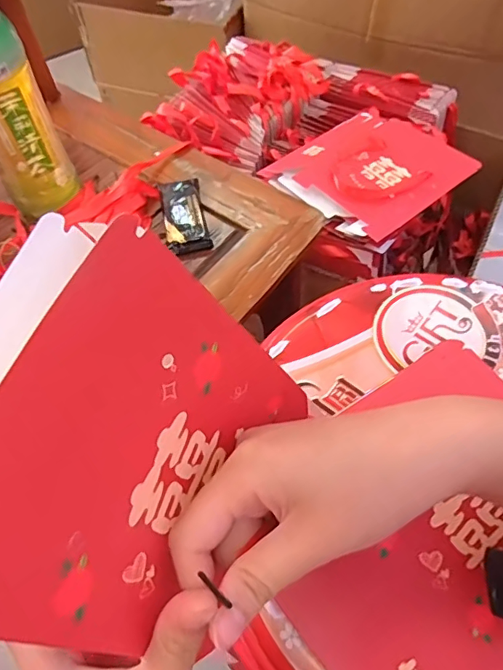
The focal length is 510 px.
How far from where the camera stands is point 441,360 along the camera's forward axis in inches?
12.70

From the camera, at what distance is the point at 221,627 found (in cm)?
17.7

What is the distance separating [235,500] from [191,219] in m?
0.337

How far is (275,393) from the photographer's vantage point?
24.2cm

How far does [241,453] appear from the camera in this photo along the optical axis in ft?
0.645

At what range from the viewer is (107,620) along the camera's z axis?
0.582 ft

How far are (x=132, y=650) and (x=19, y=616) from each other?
0.057m

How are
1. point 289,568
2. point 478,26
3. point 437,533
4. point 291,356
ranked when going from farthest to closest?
1. point 478,26
2. point 291,356
3. point 437,533
4. point 289,568

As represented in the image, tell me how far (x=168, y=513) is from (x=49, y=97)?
1.857 ft

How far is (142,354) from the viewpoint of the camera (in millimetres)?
183

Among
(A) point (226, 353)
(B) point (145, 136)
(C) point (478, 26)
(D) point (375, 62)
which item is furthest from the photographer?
(D) point (375, 62)

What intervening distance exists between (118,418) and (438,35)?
874 mm

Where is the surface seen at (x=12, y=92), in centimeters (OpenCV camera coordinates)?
(-18.3, -18.5, 38.9)

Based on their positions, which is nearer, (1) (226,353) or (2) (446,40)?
(1) (226,353)

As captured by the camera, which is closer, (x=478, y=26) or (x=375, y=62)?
(x=478, y=26)

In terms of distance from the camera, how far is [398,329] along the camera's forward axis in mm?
346

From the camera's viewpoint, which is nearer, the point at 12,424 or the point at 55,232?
the point at 12,424

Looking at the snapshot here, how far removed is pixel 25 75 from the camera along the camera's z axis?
39.1 centimetres

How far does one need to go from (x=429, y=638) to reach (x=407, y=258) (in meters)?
0.612

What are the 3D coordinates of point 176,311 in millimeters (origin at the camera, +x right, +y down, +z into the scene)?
(-27, -9, 187)

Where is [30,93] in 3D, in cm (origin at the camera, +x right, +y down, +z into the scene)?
(-17.4, -19.0, 40.0)

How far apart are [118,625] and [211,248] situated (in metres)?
0.342

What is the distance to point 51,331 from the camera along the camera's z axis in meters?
0.154
